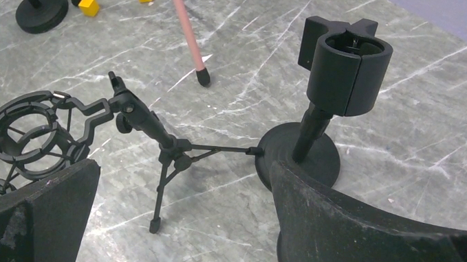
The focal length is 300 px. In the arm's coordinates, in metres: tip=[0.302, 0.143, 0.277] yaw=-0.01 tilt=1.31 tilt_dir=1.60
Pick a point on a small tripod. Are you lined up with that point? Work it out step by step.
Small tripod: pixel (136, 118)
Where the gripper would land, going straight down: (223, 229)
Error right in the image ≈ -0.062 m
Error up in the image ≈ 0.076 m
Image right, in the arm's axes = (cos(yaw), sin(yaw)) = (cos(-0.01), sin(-0.01)) = (1.000, -0.010)
Image up, in the arm's axes = (-sin(yaw), cos(yaw)) = (0.010, 1.000)
Move = error right × image right + error up × image up = -0.062 × (1.000, -0.010) + 0.076 × (0.010, 1.000) = (-0.061, 0.077) m
New position = tip + move = (0.302, 0.143) + (-0.061, 0.077) = (0.241, 0.220) m
Distance to move = √((-0.061)² + 0.077²) = 0.098 m
Lined up (within 0.02 m)? 0.098 ≥ 0.02, so no
